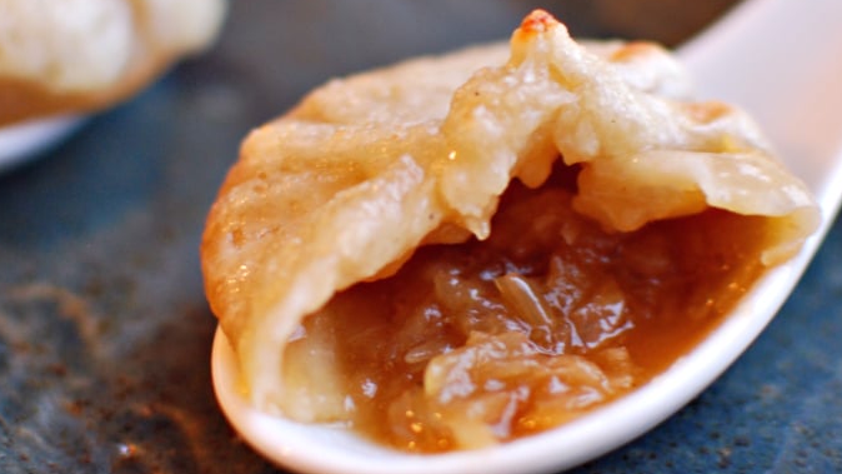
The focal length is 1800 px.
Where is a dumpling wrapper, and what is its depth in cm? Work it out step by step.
Pixel: (459, 176)
Opposite edges: (201, 258), (737, 110)
Apparent span = √((737 - 201)² + (258 - 110)²) = 556 px
Real span ≈ 4.9 cm
Depth = focal length × real span / apparent span = 1800 × 4.9 / 556 = 15.9 cm
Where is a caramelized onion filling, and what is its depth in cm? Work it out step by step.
Pixel: (530, 322)
Opposite edges: (341, 375), (763, 240)
Apparent span = √((763 - 341)² + (375 - 240)²) = 443 px
Real span ≈ 4.0 cm
Depth = focal length × real span / apparent span = 1800 × 4.0 / 443 = 16.3 cm
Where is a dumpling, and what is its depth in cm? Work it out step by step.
Pixel: (490, 235)
Opposite edges: (211, 303), (786, 173)
Apparent span = √((786 - 211)² + (303 - 173)²) = 590 px
Real span ≈ 5.3 cm
Depth = focal length × real span / apparent span = 1800 × 5.3 / 590 = 16.2 cm
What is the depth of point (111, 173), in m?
0.214
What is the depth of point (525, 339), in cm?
16.0
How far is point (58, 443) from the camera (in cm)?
17.2
